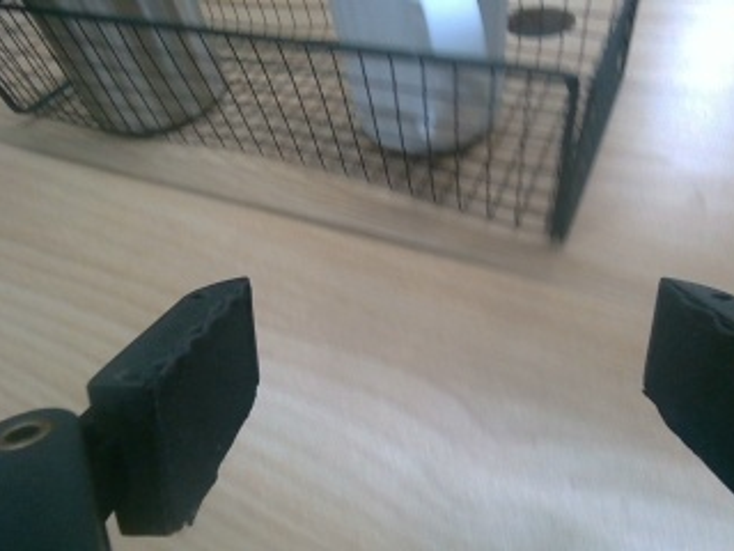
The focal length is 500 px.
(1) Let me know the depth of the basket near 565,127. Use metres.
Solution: 0.165 metres
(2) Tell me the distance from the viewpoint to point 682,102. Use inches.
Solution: 10.1 inches
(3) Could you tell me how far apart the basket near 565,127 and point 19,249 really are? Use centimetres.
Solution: 27.4 centimetres
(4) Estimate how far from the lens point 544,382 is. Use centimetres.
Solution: 17.4 centimetres
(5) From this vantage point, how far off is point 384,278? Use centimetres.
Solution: 21.7 centimetres
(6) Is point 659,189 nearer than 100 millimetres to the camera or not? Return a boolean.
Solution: False
